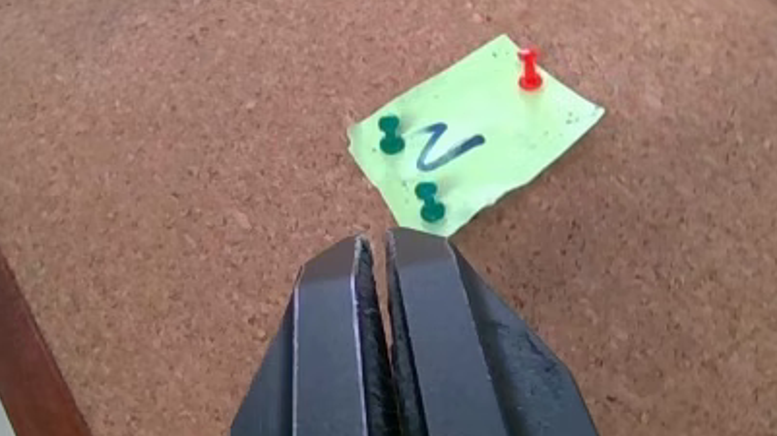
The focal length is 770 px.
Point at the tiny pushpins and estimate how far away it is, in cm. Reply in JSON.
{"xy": [433, 210], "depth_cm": 23.3}
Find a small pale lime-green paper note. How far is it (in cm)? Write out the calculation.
Location: (473, 134)
Edge pixels: (382, 193), (553, 79)
Size in pixels = √((553 - 382)² + (193 - 79)²) = 206 px
Real size ≈ 7.0 cm
Distance = focal length · real size / size in pixels = 770 · 7.0 / 206 = 26.2 cm
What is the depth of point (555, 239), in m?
0.229
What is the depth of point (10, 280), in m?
0.248
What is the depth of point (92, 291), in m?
0.242
